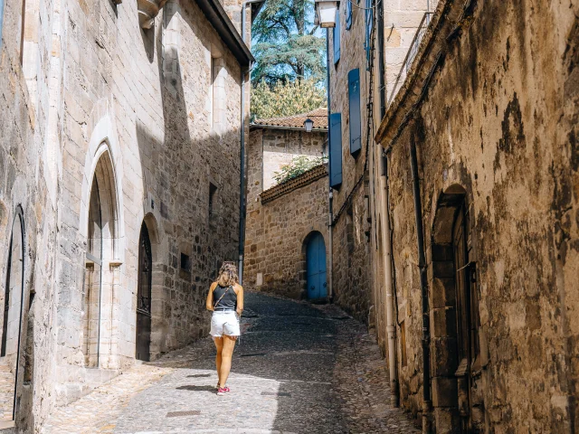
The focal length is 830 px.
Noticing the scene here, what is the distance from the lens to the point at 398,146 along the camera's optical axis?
8.21 meters

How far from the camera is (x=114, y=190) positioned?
10.1 meters

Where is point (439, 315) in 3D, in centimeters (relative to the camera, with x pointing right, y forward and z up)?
(121, 668, -79)

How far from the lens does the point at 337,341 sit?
41.5 ft

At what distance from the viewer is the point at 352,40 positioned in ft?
52.2

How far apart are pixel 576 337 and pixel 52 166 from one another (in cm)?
501

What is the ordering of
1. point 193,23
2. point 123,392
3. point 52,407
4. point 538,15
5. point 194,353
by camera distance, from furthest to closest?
point 193,23 → point 194,353 → point 123,392 → point 52,407 → point 538,15

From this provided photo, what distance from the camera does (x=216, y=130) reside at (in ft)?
51.1

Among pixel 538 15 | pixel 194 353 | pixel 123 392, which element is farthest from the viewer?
pixel 194 353

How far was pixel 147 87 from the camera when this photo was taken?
11.9 meters

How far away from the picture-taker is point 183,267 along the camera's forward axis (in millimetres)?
13367

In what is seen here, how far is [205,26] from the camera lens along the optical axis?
1532 centimetres

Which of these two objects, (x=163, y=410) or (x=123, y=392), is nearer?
(x=163, y=410)

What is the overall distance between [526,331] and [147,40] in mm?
8996

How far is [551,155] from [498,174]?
0.90 metres

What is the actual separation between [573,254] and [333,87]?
15851 millimetres

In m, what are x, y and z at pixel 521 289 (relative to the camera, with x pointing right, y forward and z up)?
(1.27, 4.52, -0.40)

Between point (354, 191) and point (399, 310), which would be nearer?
point (399, 310)

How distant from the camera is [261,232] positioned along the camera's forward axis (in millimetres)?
23156

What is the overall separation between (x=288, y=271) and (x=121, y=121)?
11.8m

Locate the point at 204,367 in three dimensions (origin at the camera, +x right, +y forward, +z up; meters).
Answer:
(-1.08, 10.62, -1.93)

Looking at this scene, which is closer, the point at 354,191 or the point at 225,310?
the point at 225,310

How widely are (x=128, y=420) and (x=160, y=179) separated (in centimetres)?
562
